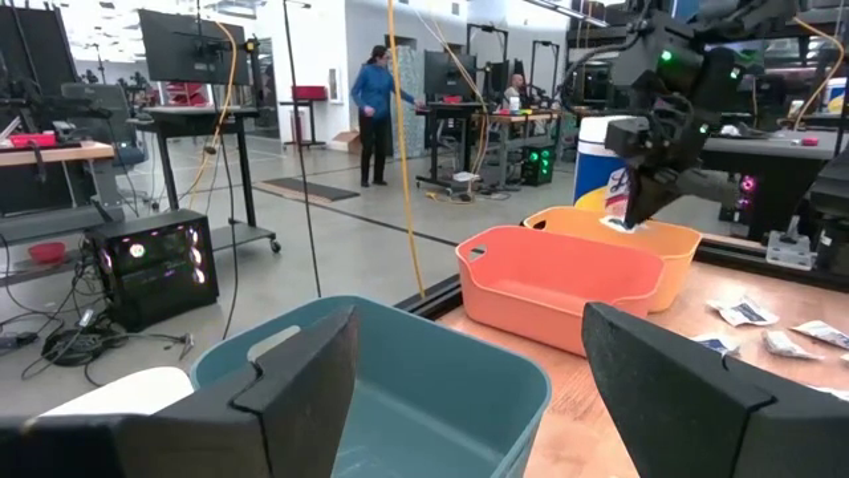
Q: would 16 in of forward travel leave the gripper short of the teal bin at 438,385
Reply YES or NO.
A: NO.
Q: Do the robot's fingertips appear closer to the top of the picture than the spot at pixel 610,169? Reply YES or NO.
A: NO.
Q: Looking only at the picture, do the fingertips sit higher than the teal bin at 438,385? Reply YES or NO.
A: YES.
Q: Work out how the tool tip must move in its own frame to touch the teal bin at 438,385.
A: Left by 0.1 in / down by 6.1 in / forward by 6.7 in.
